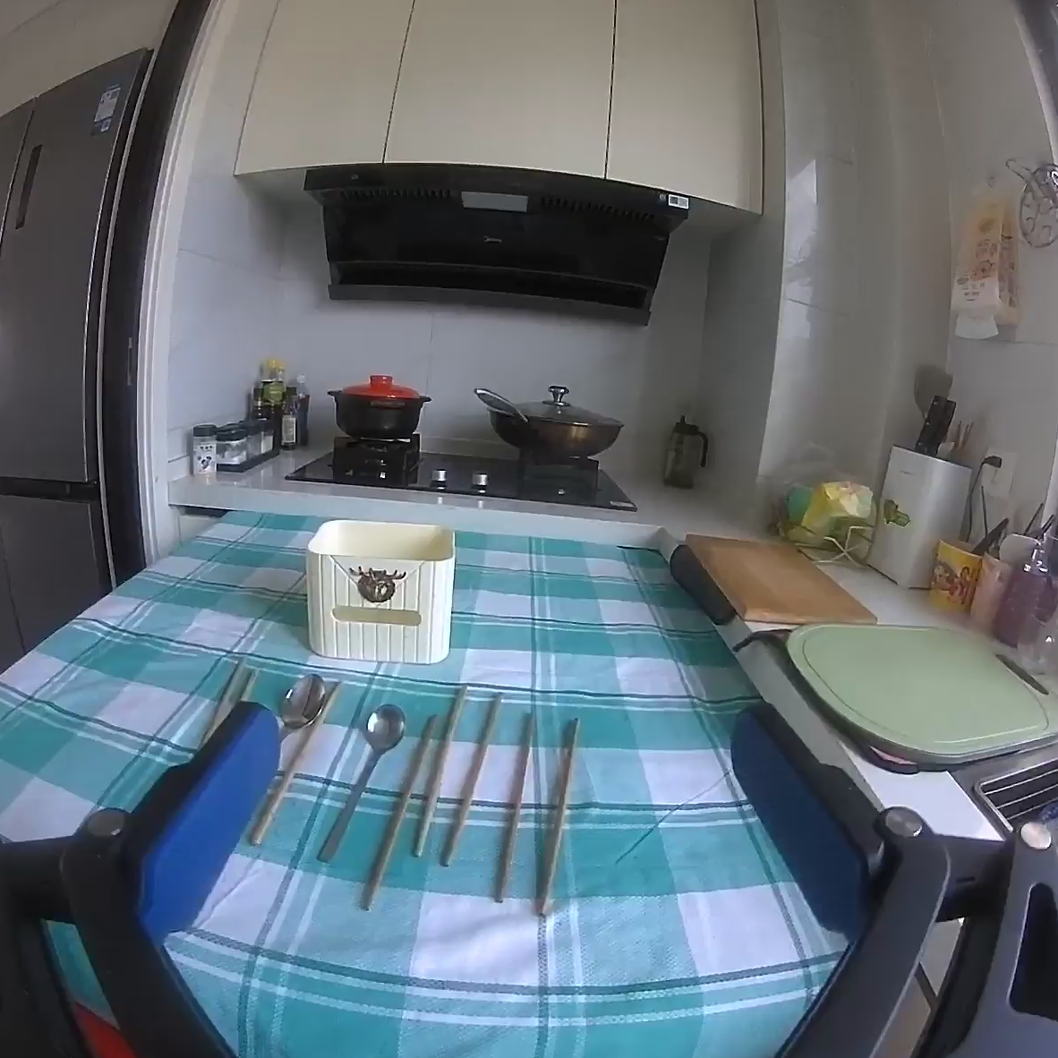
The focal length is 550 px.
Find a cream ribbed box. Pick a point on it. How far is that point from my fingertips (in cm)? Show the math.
Where the fingertips would meet: pixel (507, 694), depth: about 12.9 cm
Cream ribbed box: pixel (379, 584), depth: about 57.3 cm
Forward = object depth - fingertip depth = 57.3 - 12.9 = 44.4 cm
Right of the fingertips: about -13.1 cm
Down from the fingertips: about 0.7 cm
Distance = sqrt(forward^2 + right^2 + down^2) = sqrt(44.4^2 + (-13.1)^2 + 0.7^2) = 46.3 cm
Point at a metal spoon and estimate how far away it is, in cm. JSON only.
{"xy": [385, 729], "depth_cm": 47.1}
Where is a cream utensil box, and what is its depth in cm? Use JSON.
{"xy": [922, 499], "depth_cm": 78.6}
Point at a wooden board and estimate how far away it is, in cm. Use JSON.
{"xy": [768, 579], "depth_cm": 74.4}
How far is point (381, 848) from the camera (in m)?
0.351
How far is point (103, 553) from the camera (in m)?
1.017
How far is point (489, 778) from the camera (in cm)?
44.3
